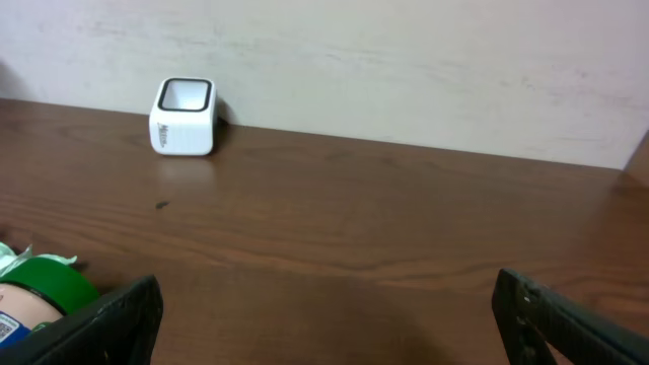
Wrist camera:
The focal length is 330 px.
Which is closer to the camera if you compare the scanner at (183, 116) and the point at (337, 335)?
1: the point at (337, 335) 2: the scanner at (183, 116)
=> 1: the point at (337, 335)
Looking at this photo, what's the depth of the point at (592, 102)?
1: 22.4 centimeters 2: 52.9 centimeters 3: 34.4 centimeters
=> 2: 52.9 centimeters
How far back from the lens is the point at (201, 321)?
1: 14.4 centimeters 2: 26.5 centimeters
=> 2: 26.5 centimeters
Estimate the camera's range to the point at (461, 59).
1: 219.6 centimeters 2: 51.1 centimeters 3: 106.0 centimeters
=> 2: 51.1 centimeters
